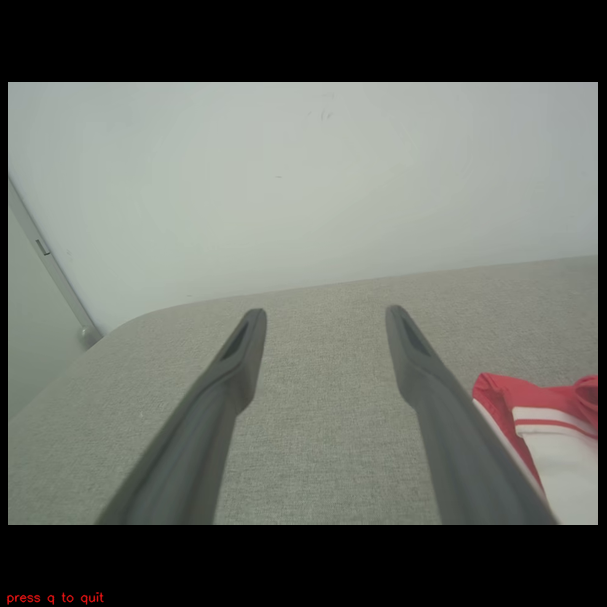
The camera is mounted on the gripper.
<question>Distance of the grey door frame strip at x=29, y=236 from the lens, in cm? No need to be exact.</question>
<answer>70</answer>
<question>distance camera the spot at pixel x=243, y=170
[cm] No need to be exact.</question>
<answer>60</answer>
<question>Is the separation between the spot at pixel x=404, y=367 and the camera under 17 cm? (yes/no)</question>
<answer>Yes.</answer>
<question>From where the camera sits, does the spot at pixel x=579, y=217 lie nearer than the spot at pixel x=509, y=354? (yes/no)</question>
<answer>No.</answer>
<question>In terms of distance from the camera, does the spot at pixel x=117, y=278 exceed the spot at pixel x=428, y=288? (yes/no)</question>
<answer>Yes.</answer>
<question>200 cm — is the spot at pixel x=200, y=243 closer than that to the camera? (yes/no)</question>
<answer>Yes.</answer>
